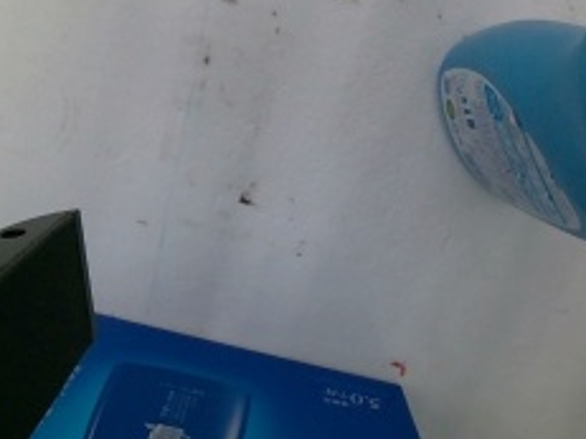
Say which is nearer to the lens: pixel (457, 72) or pixel (318, 209).
=> Pixel (457, 72)
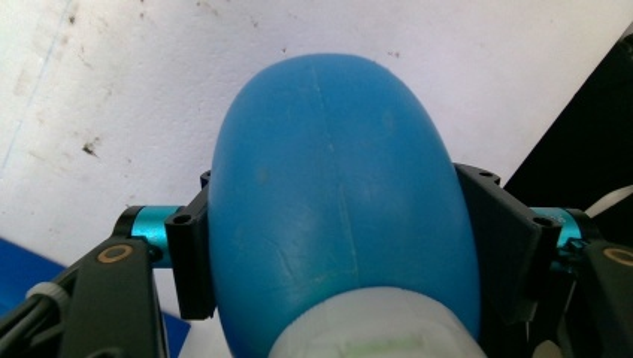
Say which is nearer to the lens: pixel (463, 17) or pixel (630, 151).
=> Pixel (463, 17)
